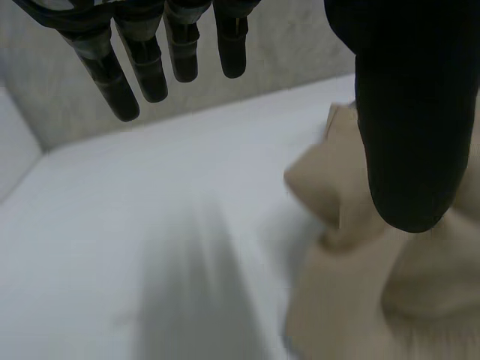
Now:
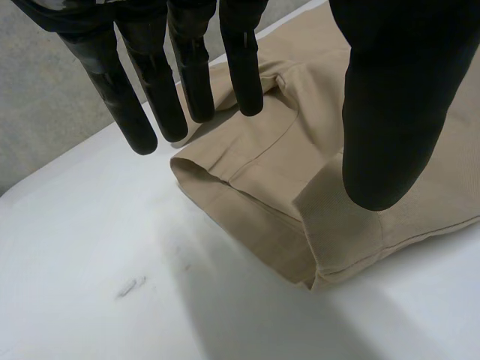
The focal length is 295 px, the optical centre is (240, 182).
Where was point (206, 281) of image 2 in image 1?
[192, 349]
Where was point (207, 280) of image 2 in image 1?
[194, 348]
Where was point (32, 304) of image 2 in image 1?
[40, 293]
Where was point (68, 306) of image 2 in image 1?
[69, 312]
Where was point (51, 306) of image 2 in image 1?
[55, 304]
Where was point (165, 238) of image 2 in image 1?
[171, 282]
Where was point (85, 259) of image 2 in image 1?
[97, 269]
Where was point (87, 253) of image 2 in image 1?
[100, 262]
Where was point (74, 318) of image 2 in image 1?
[71, 328]
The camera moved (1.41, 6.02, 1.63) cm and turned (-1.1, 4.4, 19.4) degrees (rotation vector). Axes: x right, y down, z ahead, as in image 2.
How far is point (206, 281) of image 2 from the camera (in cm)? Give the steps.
Same point in image 1: (192, 349)
Lens distortion: small
With the camera's turn undone = (192, 349) rotated by (1.1, -4.4, -19.4) degrees = (227, 353)
Parallax in y = 353 − 281 = 72 px
Pixels from centre = 353 − 182 = 171 px
Depth = (focal length × move down − pixels from centre × move ahead) ÷ parallax = (295 × 6.02 − 171 × 1.63) ÷ 72 = (1775.9 − 278.73) ÷ 72 = 1497.17 ÷ 72 = 20.8 cm
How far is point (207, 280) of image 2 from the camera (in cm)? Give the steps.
Same point in image 1: (194, 348)
Lens distortion: small
With the camera's turn undone = (194, 348) rotated by (1.1, -4.4, -19.4) degrees = (229, 352)
Parallax in y = 352 − 280 = 72 px
Pixels from centre = 352 − 182 = 170 px
Depth = (focal length × move down − pixels from centre × move ahead) ÷ parallax = (295 × 6.02 − 170 × 1.63) ÷ 72 = (1775.9 − 277.1) ÷ 72 = 1498.8 ÷ 72 = 20.8 cm
